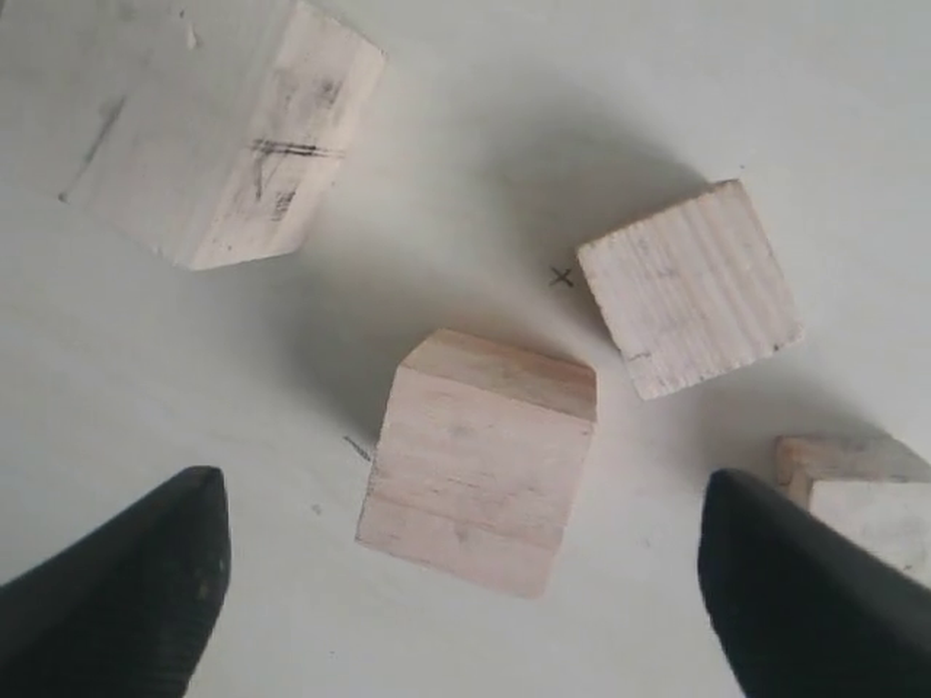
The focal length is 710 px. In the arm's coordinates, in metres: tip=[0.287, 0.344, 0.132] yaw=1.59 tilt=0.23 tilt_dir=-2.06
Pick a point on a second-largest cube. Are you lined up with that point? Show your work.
Second-largest cube: pixel (482, 458)
Going straight down, the gripper lands at: (538, 313)
Offset right in the image ≈ -0.010 m
Offset up in the image ≈ -0.030 m
Image right, in the arm's axes = (cos(yaw), sin(yaw)) = (cos(1.59), sin(1.59)) = (-0.019, 1.000)
Image up, in the arm's axes = (-sin(yaw), cos(yaw)) = (-1.000, -0.019)
Move = offset right * image right + offset up * image up = -0.010 * (-0.019, 1.000) + (-0.030) * (-1.000, -0.019) = (0.030, -0.009) m
New position = tip + move = (0.287, 0.344) + (0.030, -0.009) = (0.317, 0.335) m
Distance to move = sqrt(0.030^2 + (-0.009)^2) = 0.031 m
Lined up (within 0.02 m)? 0.031 >= 0.02, so no
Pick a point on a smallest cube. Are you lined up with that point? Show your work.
Smallest cube: pixel (858, 502)
Going straight down, the gripper lands at: (538, 313)
Offset right in the image ≈ 0.100 m
Offset up in the image ≈ -0.042 m
Image right, in the arm's axes = (cos(yaw), sin(yaw)) = (cos(1.59), sin(1.59)) = (-0.019, 1.000)
Image up, in the arm's axes = (-sin(yaw), cos(yaw)) = (-1.000, -0.019)
Move = offset right * image right + offset up * image up = 0.100 * (-0.019, 1.000) + (-0.042) * (-1.000, -0.019) = (0.040, 0.101) m
New position = tip + move = (0.287, 0.344) + (0.040, 0.101) = (0.327, 0.445) m
Distance to move = sqrt(0.040^2 + 0.101^2) = 0.109 m
Lined up (within 0.02 m)? 0.109 >= 0.02, so no
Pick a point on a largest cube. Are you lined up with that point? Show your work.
Largest cube: pixel (217, 130)
Going straight down, the gripper lands at: (538, 313)
Offset right in the image ≈ -0.083 m
Offset up in the image ≈ 0.062 m
Image right, in the arm's axes = (cos(yaw), sin(yaw)) = (cos(1.59), sin(1.59)) = (-0.019, 1.000)
Image up, in the arm's axes = (-sin(yaw), cos(yaw)) = (-1.000, -0.019)
Move = offset right * image right + offset up * image up = -0.083 * (-0.019, 1.000) + 0.062 * (-1.000, -0.019) = (-0.060, -0.084) m
New position = tip + move = (0.287, 0.344) + (-0.060, -0.084) = (0.227, 0.260) m
Distance to move = sqrt((-0.060)^2 + (-0.084)^2) = 0.103 m
Lined up (within 0.02 m)? 0.103 >= 0.02, so no
